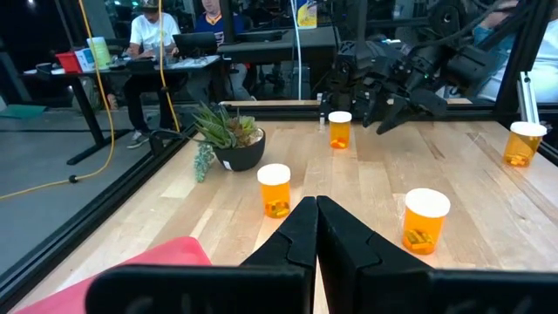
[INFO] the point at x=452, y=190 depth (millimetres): 430
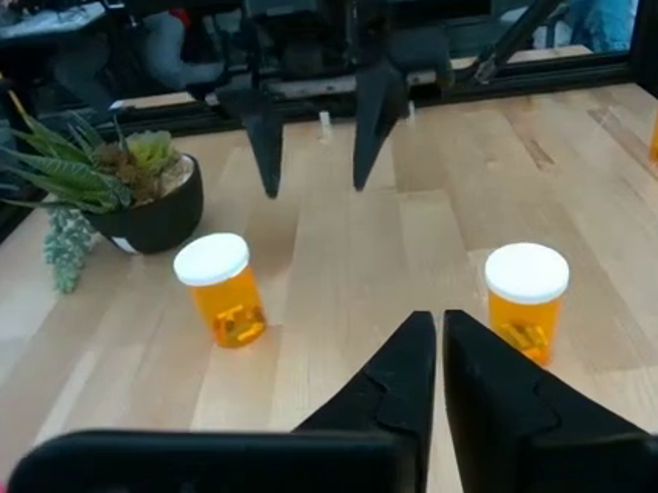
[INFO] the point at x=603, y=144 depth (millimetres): 481
